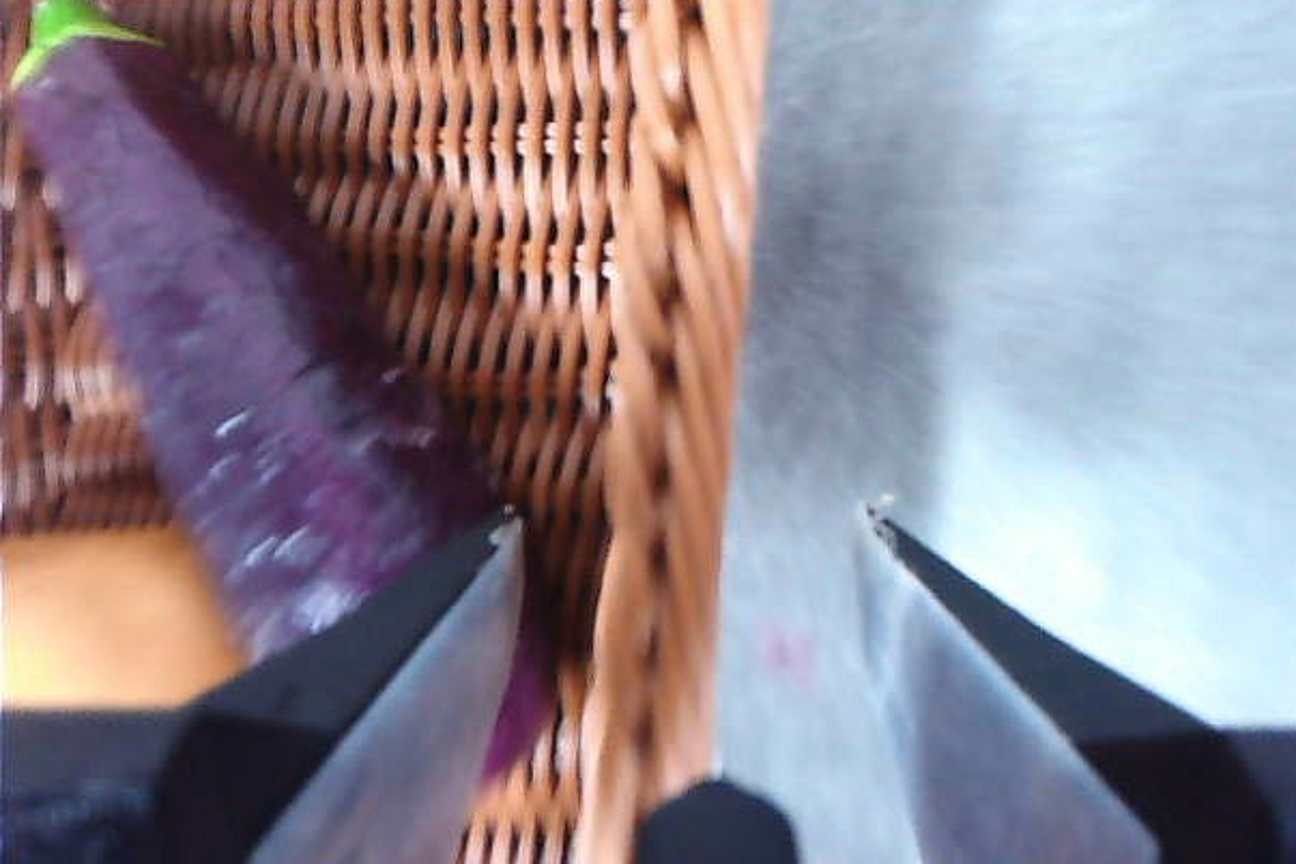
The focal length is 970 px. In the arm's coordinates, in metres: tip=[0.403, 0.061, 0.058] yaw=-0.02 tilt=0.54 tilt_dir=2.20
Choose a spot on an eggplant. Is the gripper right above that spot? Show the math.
Eggplant: at (237, 392)
Where the gripper would land: (704, 531)
Error right in the image ≈ -0.074 m
Error up in the image ≈ 0.018 m
Image right, in the arm's axes = (cos(yaw), sin(yaw)) = (cos(-0.02), sin(-0.02)) = (1.000, -0.020)
Image up, in the arm's axes = (-sin(yaw), cos(yaw)) = (0.020, 1.000)
Move = error right × image right + error up × image up = -0.074 × (1.000, -0.020) + 0.018 × (0.020, 1.000) = (-0.074, 0.019) m
Target = tip + move = (0.403, 0.061) + (-0.074, 0.019) = (0.329, 0.080) m
Length of the move = √((-0.074)² + 0.019²) = 0.076 m
Lined up (within 0.02 m)? 0.076 ≥ 0.02, so no
